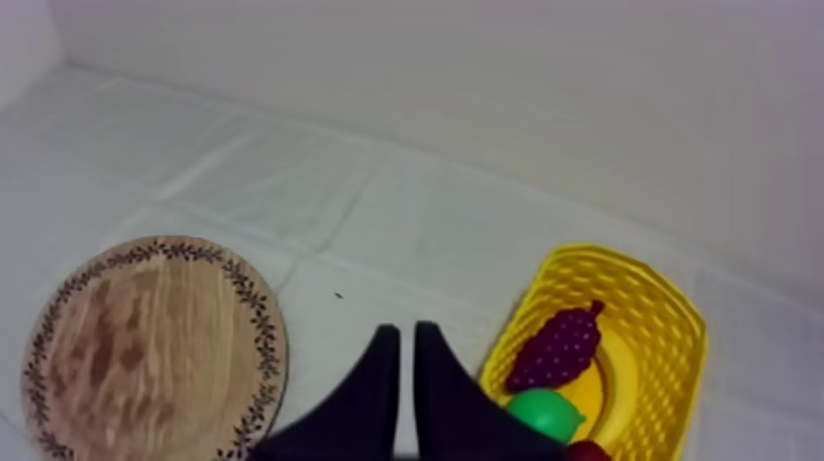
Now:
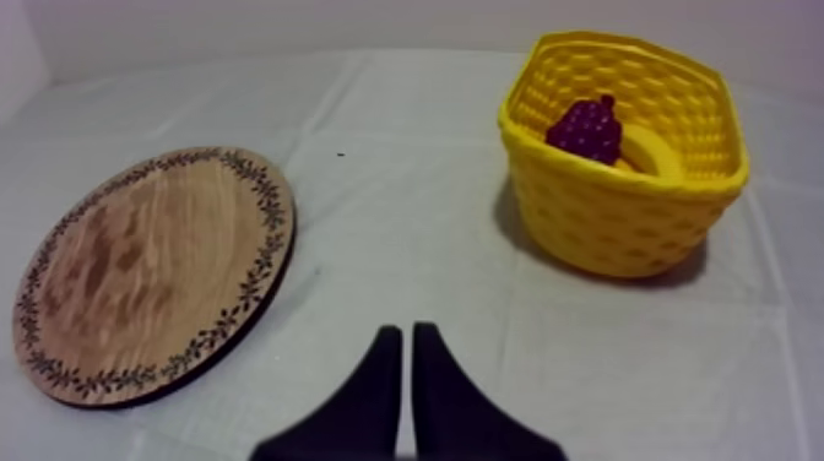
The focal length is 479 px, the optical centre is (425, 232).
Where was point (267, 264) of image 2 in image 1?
[260, 416]
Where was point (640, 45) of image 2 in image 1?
[645, 270]
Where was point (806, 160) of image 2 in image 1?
[766, 369]
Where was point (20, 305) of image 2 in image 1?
[27, 374]
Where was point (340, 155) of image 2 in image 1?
[337, 295]
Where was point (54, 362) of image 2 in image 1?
[65, 449]
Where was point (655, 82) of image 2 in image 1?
[647, 301]
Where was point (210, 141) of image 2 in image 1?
[215, 229]
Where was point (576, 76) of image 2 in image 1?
[577, 277]
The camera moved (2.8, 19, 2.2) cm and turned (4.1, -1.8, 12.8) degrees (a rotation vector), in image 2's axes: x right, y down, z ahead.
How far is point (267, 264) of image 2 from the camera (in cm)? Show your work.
In image 1: (260, 416)
Lens distortion: too large to triangulate
Depth ≈ 34.9 cm
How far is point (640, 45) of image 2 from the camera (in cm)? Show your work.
In image 1: (645, 270)
Lens distortion: too large to triangulate
Depth ≈ 39.1 cm
